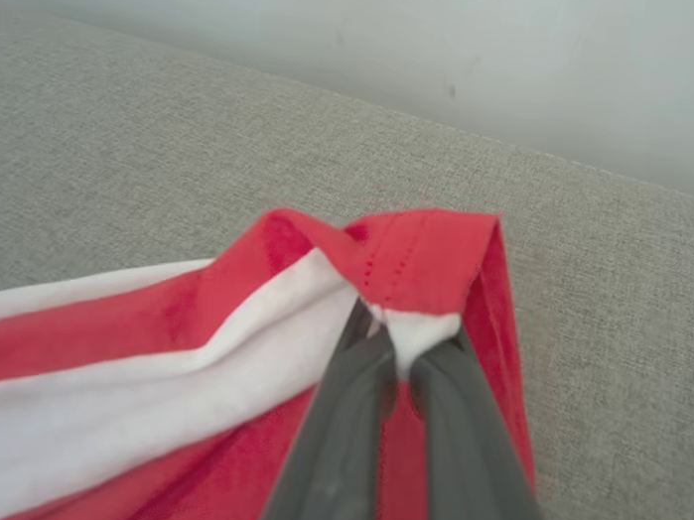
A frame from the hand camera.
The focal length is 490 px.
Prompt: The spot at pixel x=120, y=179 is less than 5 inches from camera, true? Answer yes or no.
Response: No

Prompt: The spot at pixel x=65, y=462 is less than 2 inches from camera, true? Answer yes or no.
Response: No

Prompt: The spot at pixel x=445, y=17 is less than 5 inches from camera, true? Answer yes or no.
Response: No

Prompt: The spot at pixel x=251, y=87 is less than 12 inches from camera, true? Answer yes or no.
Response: Yes

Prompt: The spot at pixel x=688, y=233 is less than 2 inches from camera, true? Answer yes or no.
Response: No

